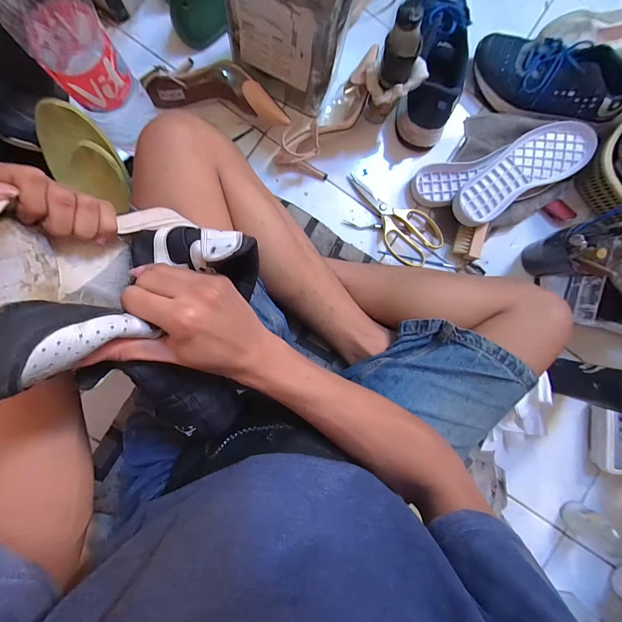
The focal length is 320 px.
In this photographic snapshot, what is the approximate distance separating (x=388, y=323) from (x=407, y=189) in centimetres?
27.5

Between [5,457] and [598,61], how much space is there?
91.8cm

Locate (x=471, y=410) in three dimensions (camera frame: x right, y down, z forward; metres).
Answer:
(0.215, 0.132, 0.427)

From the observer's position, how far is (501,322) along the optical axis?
460 mm

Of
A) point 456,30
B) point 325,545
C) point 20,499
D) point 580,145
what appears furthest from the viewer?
point 580,145

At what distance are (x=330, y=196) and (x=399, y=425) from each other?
41.7cm

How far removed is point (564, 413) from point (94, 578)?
72.6cm

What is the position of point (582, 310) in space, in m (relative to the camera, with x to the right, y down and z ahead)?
(0.466, -0.002, 0.549)

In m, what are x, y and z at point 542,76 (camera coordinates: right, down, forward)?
(0.392, -0.397, 0.538)

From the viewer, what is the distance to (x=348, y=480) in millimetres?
299

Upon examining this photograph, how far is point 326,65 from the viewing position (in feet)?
1.499

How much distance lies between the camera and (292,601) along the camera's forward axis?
19.2 cm

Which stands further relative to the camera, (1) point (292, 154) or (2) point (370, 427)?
(1) point (292, 154)

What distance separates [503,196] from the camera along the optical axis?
1.830 feet

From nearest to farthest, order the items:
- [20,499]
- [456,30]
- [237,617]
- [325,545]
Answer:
[237,617] < [325,545] < [20,499] < [456,30]

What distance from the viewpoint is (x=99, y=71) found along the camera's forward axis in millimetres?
364

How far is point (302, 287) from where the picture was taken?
0.447 meters

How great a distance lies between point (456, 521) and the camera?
0.909 feet

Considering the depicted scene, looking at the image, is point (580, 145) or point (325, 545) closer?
point (325, 545)

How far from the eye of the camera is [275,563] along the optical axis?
21.9cm

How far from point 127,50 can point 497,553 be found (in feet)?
2.806

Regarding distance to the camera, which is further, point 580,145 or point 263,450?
point 580,145

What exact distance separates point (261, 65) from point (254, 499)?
59.8 cm
